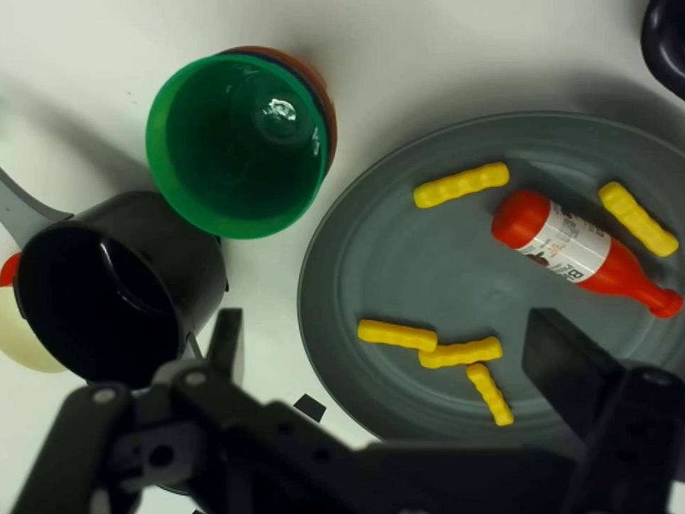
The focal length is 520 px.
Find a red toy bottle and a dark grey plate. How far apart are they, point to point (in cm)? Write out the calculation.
Red toy bottle: at (571, 245), depth ≈ 28.0 cm
Dark grey plate: at (349, 207), depth ≈ 31.1 cm
Difference in the image plane ≈ 11.7 cm
Depth difference = 31.1 - 28.0 = 3.1 cm
Total distance = √(difference in the image plane² + depth difference²) = √(11.7² + 3.1²) = 12.1 cm
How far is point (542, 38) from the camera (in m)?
0.273
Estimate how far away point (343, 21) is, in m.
0.291
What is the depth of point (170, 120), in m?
0.244
